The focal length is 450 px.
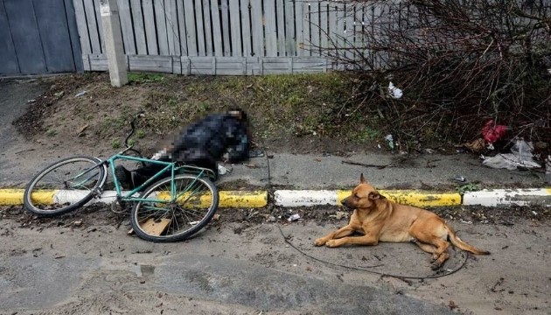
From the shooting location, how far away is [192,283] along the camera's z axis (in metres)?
3.85

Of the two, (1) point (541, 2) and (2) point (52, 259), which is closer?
(2) point (52, 259)

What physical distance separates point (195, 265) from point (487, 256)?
2.69m

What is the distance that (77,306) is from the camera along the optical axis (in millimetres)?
3576

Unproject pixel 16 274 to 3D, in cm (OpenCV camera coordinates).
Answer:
(-233, 105, 407)

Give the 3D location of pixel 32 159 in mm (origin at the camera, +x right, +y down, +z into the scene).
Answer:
(-3406, 31, 6367)

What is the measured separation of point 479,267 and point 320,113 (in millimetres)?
3561

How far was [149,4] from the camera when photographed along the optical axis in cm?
798

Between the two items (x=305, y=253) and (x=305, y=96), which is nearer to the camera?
(x=305, y=253)

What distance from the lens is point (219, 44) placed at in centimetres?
802

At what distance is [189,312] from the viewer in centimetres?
349

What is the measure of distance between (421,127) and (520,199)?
5.86 ft

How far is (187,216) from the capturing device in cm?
504

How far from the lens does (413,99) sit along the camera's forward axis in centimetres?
676

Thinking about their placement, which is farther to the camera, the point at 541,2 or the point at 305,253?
the point at 541,2

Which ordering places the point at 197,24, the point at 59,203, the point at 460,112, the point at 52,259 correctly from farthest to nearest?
the point at 197,24 > the point at 460,112 > the point at 59,203 > the point at 52,259

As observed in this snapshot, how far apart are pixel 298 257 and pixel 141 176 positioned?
2.13 meters

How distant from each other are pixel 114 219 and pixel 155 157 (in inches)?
33.3

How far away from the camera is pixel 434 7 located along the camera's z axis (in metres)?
6.64

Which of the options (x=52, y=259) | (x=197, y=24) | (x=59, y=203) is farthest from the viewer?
(x=197, y=24)

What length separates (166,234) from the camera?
4766mm

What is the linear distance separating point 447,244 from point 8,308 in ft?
12.5

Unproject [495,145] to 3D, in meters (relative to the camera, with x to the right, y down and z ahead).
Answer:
(2.97, -0.16, 6.13)
